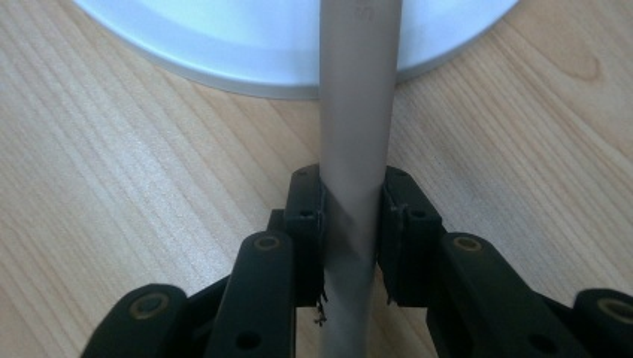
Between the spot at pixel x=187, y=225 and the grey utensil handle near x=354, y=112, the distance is 7.2 cm.
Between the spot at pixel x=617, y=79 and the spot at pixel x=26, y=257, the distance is 21.9 cm.
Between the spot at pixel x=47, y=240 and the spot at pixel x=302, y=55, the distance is 10.5 cm.
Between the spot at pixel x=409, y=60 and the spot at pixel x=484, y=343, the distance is 8.7 cm.
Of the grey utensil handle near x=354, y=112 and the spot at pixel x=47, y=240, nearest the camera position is the grey utensil handle near x=354, y=112.
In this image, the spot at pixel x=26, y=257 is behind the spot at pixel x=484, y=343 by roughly 5.7 cm.
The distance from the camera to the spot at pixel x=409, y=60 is 10.8 cm.
